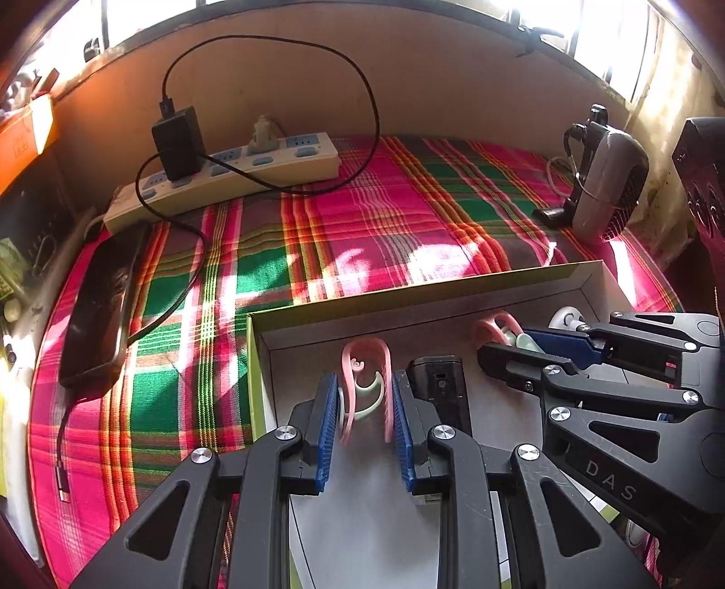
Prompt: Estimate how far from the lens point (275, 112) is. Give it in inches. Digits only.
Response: 10.7

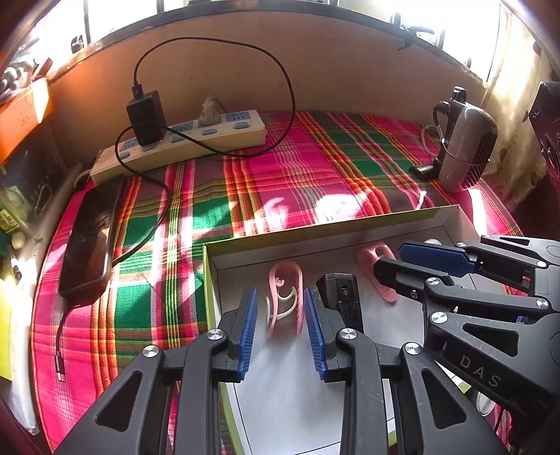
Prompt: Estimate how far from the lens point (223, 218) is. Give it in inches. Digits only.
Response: 7.3

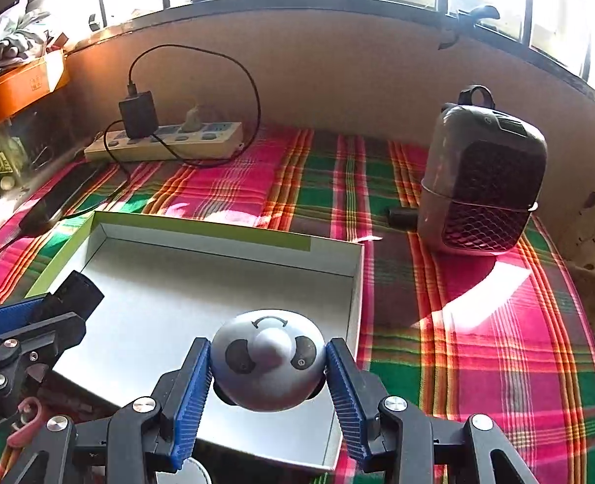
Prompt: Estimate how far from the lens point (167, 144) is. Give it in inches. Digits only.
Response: 14.5

